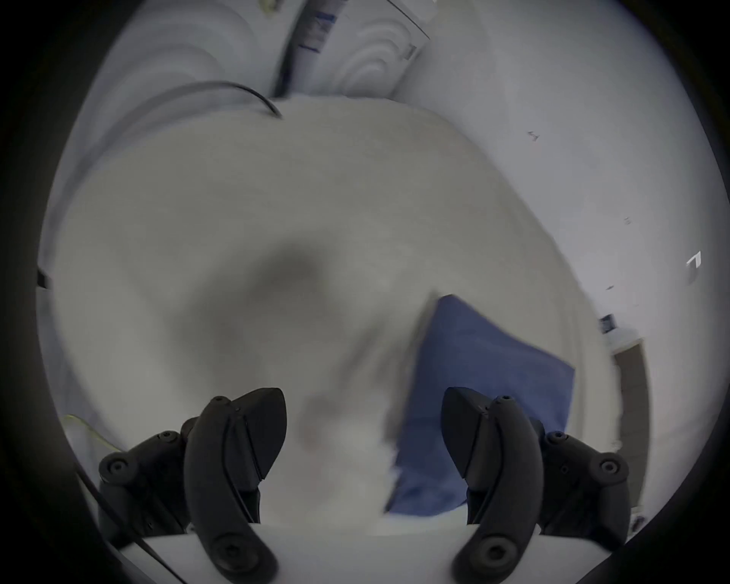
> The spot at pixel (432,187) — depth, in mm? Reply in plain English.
Along the camera's viewing axis, the spot at pixel (432,187) is 265 mm out.
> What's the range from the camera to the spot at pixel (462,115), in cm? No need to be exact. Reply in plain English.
Relative to the camera, the spot at pixel (462,115) sits at a depth of 70 cm.
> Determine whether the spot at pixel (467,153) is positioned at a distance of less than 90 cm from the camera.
yes
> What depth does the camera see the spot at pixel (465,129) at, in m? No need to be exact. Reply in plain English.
Looking through the camera, the spot at pixel (465,129) is about 0.74 m away.
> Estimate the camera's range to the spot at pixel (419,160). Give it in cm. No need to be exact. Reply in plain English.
In this image, the depth of the spot at pixel (419,160) is roughly 29 cm.
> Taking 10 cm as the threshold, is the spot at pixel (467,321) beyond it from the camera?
yes
